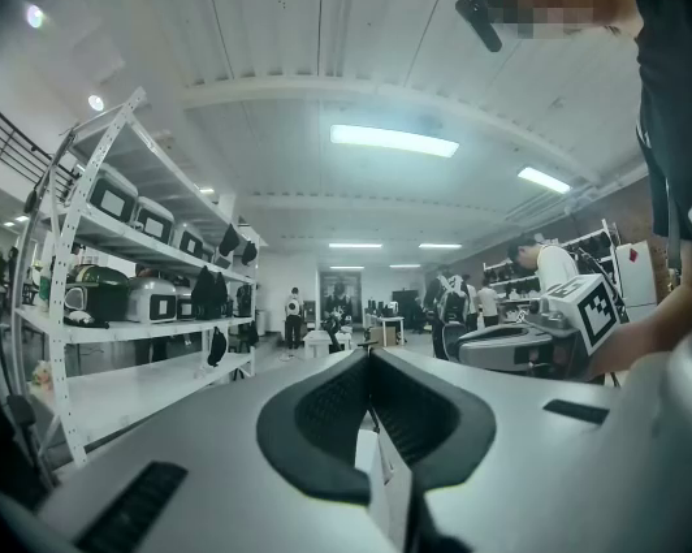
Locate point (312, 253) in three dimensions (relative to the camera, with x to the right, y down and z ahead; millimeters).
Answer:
(-862, -600, 5033)

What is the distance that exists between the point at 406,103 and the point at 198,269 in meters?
2.094

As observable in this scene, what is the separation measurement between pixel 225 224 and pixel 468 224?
175.18 inches

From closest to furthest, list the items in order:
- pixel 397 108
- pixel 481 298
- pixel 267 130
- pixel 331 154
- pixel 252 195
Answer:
pixel 397 108 → pixel 267 130 → pixel 331 154 → pixel 252 195 → pixel 481 298

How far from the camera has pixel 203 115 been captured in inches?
51.39

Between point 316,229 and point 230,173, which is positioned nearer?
point 230,173

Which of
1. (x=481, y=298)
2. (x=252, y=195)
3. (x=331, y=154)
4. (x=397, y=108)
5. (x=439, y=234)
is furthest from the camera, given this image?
(x=439, y=234)

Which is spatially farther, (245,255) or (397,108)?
(245,255)

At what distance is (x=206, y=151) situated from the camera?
1600mm

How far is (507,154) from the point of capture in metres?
1.685

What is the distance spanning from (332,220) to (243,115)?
252.9cm

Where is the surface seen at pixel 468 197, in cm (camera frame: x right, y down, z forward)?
(209.2, -133.3, 280.3)

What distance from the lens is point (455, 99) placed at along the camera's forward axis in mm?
1163

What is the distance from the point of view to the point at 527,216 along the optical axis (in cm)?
297.5

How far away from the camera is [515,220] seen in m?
3.202

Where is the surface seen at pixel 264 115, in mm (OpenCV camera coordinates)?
(-800, -1488, 1435)

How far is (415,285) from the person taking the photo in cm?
508.0

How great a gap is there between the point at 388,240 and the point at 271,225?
2736mm

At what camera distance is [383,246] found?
15.632 ft

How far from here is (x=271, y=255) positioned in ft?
16.320

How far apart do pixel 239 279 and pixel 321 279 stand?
321.5 cm

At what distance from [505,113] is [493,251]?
3.654 meters

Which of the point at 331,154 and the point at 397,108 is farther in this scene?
the point at 331,154
